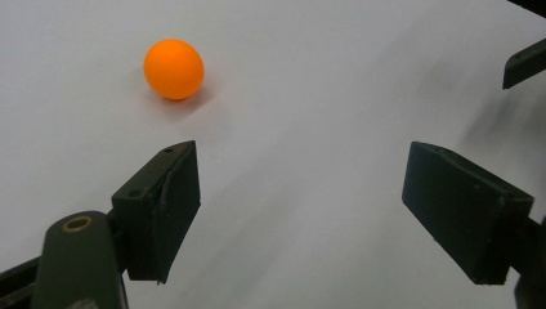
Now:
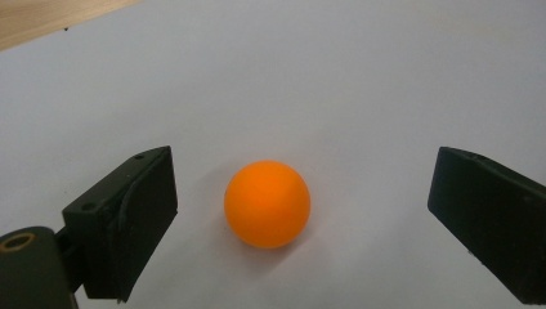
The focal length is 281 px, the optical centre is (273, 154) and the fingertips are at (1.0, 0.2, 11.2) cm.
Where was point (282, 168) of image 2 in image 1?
[182, 44]
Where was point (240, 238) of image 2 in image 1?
[157, 92]
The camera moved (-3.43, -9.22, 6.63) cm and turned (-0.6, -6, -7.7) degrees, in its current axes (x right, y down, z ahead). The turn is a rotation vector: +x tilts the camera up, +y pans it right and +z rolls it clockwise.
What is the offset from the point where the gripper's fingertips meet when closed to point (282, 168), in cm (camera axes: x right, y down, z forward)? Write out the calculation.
Same point in image 1: (182, 44)
Lens distortion: small
Corrected for the turn = (182, 44) rotated by (0.6, 6, 7.7) degrees = (228, 34)
Disparity in y = 34 - 168 = -134 px
Pixels from centre = 34 - 154 = -120 px
Depth = (focal length · move down - pixels from centre · move ahead) / disparity = (281 · (-9.22) - (-120) · 6.63) / (-134) = (-2590.82 - (-795.6)) / (-134) = -1795.22 / (-134) = 13.4 cm
Right of the camera = (x - centre x) · depth / focal length = (282 - 273) · 13.4 / 281 = 0.4 cm
Down from the camera = (y - centre y) · depth / focal length = (168 - 154) · 13.4 / 281 = 0.7 cm
Offset = (right, down, depth) - fingertips = (0.4, 0.7, 13.4) - (1.0, 0.2, 11.2) = (-0.6, 0.5, 2.2) cm
Would closing now pinch that exact spot? no
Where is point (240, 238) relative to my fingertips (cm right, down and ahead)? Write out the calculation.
Same point in image 1: (157, 92)
Lens distortion: small
Corrected for the turn = (157, 92) rotated by (0.6, 6, 7.7) degrees = (199, 79)
Disparity in y = 79 - 238 = -159 px
Pixels from centre = 79 - 154 = -75 px
Depth = (focal length · move down - pixels from centre · move ahead) / disparity = (281 · (-9.22) - (-75) · 6.63) / (-159) = (-2590.82 - (-497.25)) / (-159) = -2093.57 / (-159) = 13.2 cm
Right of the camera = (x - centre x) · depth / focal length = (240 - 273) · 13.2 / 281 = -1.6 cm
Down from the camera = (y - centre y) · depth / focal length = (238 - 154) · 13.2 / 281 = 3.9 cm
Offset = (right, down, depth) - fingertips = (-1.6, 3.9, 13.2) - (1.0, 0.2, 11.2) = (-2.6, 3.7, 2.0) cm
Would closing now pinch that exact spot? no
